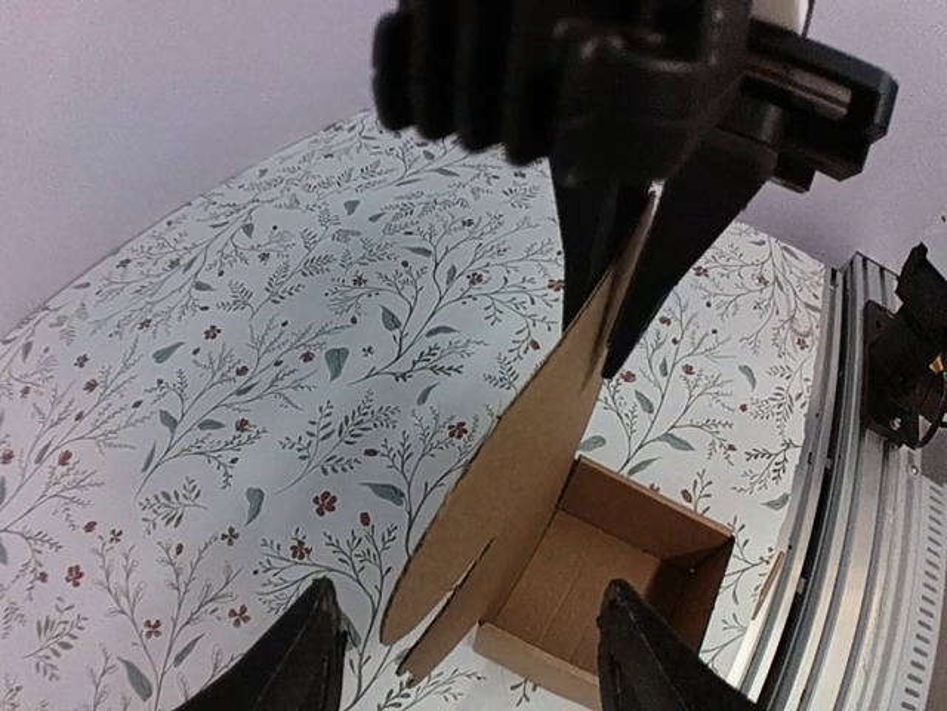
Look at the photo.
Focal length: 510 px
<question>If the camera panned right, would the flowered table cloth @ (244,414)'s distance from the centre of the view grow?</question>
<answer>Yes.</answer>
<question>If only the right half of the picture were blacked out, would the box @ (623,529) be mostly blacked out too?</question>
<answer>Yes.</answer>
